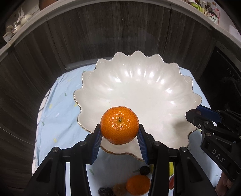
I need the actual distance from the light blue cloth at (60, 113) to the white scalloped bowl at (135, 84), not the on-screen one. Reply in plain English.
Roughly 0.232 m in a straight line.
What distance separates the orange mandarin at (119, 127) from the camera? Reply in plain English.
Close to 0.092 m.
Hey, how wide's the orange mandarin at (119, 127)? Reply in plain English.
Just about 0.043 m.
